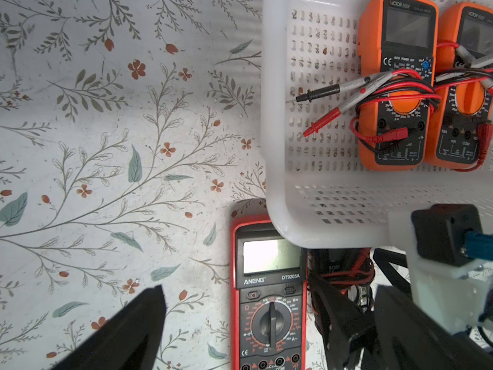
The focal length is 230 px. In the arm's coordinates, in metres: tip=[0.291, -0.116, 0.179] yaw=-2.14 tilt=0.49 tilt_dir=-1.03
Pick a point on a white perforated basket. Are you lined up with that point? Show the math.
White perforated basket: at (330, 201)
Going straight down, the gripper lands at: (233, 213)
Error right in the picture ≈ 0.094 m
Error up in the picture ≈ 0.017 m
Picture right, in the arm's axes = (cos(yaw), sin(yaw)) = (cos(-2.14), sin(-2.14)) = (-0.539, -0.842)
Picture up, in the arm's axes = (-sin(yaw), cos(yaw)) = (0.842, -0.539)
Move = error right * picture right + error up * picture up = 0.094 * (-0.539, -0.842) + 0.017 * (0.842, -0.539) = (-0.036, -0.088) m
Goal = tip + move = (0.291, -0.116) + (-0.036, -0.088) = (0.255, -0.204) m
Distance to move = sqrt((-0.036)^2 + (-0.088)^2) = 0.095 m
Lined up (within 0.02 m)? 0.095 >= 0.02, so no
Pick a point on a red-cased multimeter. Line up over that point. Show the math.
Red-cased multimeter: at (267, 261)
Going straight down, the gripper lands at: (233, 213)
Error right in the picture ≈ 0.034 m
Error up in the picture ≈ -0.044 m
Picture right, in the arm's axes = (cos(yaw), sin(yaw)) = (cos(-2.14), sin(-2.14)) = (-0.539, -0.842)
Picture up, in the arm's axes = (-sin(yaw), cos(yaw)) = (0.842, -0.539)
Move = error right * picture right + error up * picture up = 0.034 * (-0.539, -0.842) + (-0.044) * (0.842, -0.539) = (-0.055, -0.005) m
Goal = tip + move = (0.291, -0.116) + (-0.055, -0.005) = (0.236, -0.121) m
Distance to move = sqrt((-0.055)^2 + (-0.005)^2) = 0.055 m
Lined up to begin with (within 0.02 m)? 0.055 >= 0.02, so no
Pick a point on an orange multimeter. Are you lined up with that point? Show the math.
Orange multimeter: at (471, 24)
Going straight down, the gripper lands at: (233, 213)
Error right in the picture ≈ 0.270 m
Error up in the picture ≈ 0.200 m
Picture right, in the arm's axes = (cos(yaw), sin(yaw)) = (cos(-2.14), sin(-2.14)) = (-0.539, -0.842)
Picture up, in the arm's axes = (-sin(yaw), cos(yaw)) = (0.842, -0.539)
Move = error right * picture right + error up * picture up = 0.270 * (-0.539, -0.842) + 0.200 * (0.842, -0.539) = (0.023, -0.335) m
Goal = tip + move = (0.291, -0.116) + (0.023, -0.335) = (0.314, -0.451) m
Distance to move = sqrt(0.023^2 + (-0.335)^2) = 0.336 m
Lined up (within 0.02 m)? 0.336 >= 0.02, so no
